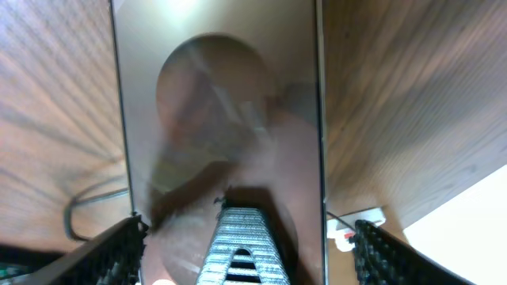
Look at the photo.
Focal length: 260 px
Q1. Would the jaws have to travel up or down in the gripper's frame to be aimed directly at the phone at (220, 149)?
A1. Up

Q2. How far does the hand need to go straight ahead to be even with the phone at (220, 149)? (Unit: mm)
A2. 13 mm

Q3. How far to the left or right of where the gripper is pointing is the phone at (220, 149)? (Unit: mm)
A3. Left: 12 mm

